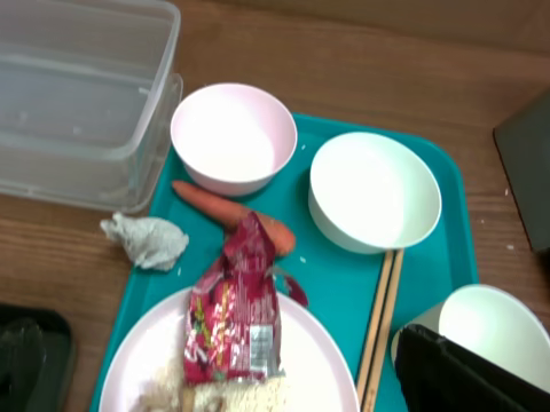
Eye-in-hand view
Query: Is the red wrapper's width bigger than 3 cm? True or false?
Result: True.
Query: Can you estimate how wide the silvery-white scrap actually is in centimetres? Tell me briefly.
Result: That'd be about 4.0 cm.
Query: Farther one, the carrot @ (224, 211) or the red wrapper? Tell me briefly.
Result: That's the carrot.
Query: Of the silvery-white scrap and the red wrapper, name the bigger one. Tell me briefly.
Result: The red wrapper is the bigger object.
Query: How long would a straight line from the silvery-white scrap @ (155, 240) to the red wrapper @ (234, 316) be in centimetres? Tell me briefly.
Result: The distance is about 8.5 cm.
